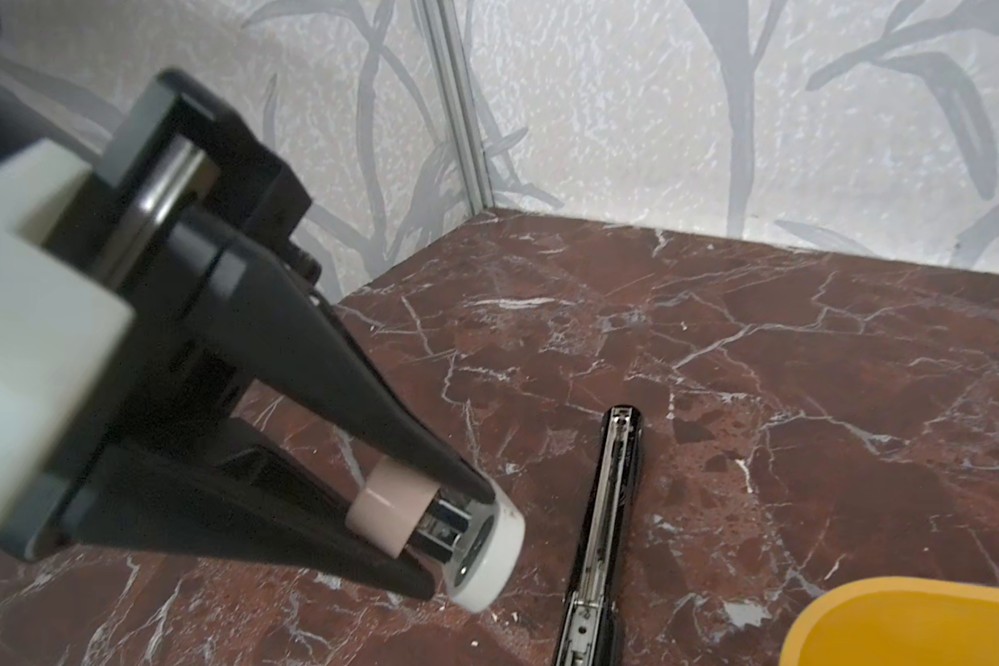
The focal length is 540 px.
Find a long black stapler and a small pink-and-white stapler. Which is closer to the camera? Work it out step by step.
Long black stapler: at (592, 592), depth ≈ 27.5 cm
Small pink-and-white stapler: at (394, 511), depth ≈ 13.0 cm
Comparison: 13.0 < 27.5
Answer: small pink-and-white stapler
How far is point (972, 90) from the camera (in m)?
0.421
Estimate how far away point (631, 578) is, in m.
0.306
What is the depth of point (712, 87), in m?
0.546
